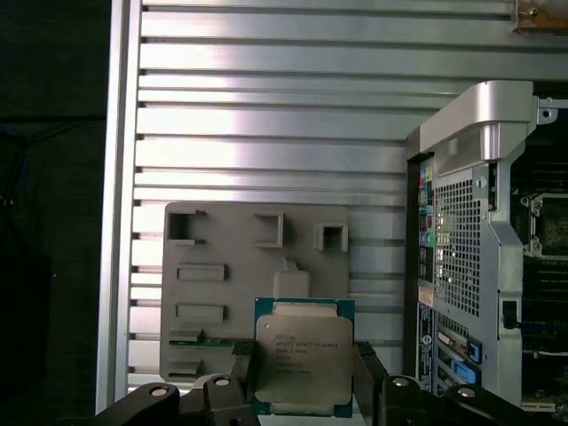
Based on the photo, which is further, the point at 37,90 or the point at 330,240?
the point at 37,90

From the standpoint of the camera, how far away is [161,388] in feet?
0.343

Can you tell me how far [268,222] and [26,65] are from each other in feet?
4.599

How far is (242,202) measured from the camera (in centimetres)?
42.2

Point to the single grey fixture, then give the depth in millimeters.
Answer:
(223,267), 400 millimeters

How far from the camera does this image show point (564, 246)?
1.292 ft

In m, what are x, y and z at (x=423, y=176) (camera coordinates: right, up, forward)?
(0.157, 0.045, 0.390)

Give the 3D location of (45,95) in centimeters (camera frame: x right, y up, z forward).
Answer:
(-87.2, 44.7, 128.3)

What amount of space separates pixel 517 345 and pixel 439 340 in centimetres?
14.1

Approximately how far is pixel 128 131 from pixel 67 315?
1100mm

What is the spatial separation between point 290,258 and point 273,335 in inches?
10.21

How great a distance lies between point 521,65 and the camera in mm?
423

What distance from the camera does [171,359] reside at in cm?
40.8

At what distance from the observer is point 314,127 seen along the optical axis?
42.3cm

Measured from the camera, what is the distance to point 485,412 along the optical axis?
97 mm

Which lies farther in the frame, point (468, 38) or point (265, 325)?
point (468, 38)

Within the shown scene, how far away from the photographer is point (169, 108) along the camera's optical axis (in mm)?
426
